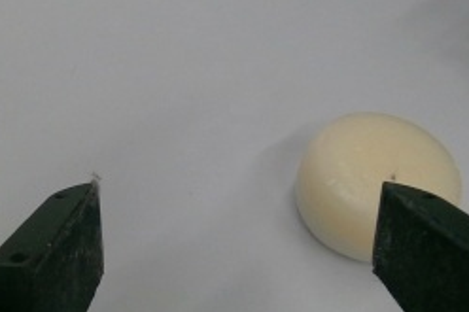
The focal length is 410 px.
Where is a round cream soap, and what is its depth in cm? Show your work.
Pixel: (371, 150)
Edges: (304, 221), (433, 138)
Size in pixels = √((433 - 304)² + (221 - 138)²) = 153 px
True size ≈ 6.7 cm
Depth = focal length × true size / size in pixels = 410 × 6.7 / 153 = 18.0 cm
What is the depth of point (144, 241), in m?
0.18
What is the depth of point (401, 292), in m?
0.09
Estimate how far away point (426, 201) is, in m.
0.09
